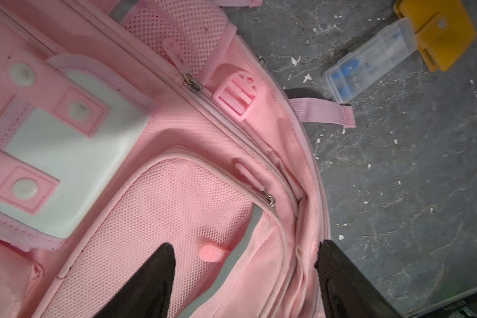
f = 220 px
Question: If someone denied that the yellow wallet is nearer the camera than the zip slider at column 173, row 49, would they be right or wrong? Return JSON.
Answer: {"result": "right"}

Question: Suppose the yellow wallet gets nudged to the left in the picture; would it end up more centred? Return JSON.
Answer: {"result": "yes"}

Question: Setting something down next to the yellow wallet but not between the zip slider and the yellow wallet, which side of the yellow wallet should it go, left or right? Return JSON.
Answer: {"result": "right"}

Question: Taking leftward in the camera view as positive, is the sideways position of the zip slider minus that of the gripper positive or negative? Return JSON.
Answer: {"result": "positive"}

